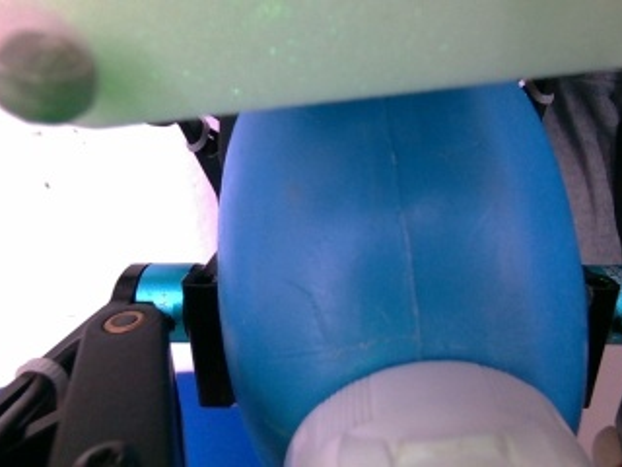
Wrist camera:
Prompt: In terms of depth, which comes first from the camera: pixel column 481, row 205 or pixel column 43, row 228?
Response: pixel column 481, row 205

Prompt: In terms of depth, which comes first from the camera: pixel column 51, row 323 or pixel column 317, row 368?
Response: pixel column 317, row 368

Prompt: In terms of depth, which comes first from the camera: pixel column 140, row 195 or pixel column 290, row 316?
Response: pixel column 290, row 316

